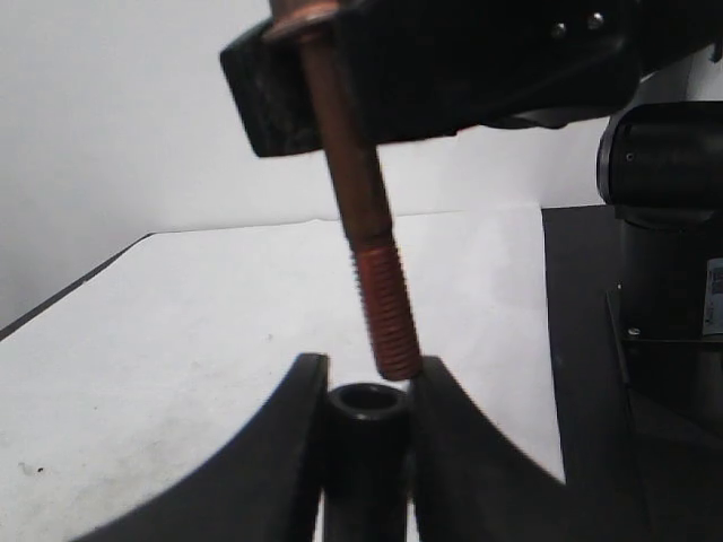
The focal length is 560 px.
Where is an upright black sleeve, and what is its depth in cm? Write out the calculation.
Location: (367, 446)
Edges: (326, 461), (406, 463)
Apparent size = √((406 − 326)² + (463 − 461)²) = 80 px
True size ≈ 1.5 cm
Distance from the camera = focal length × true size ÷ apparent size = 560 × 1.5 ÷ 80 = 10.5 cm
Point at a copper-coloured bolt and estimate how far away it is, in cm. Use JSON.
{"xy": [356, 192], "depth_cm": 10.1}
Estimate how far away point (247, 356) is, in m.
0.515
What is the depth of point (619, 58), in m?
0.117
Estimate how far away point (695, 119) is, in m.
0.346
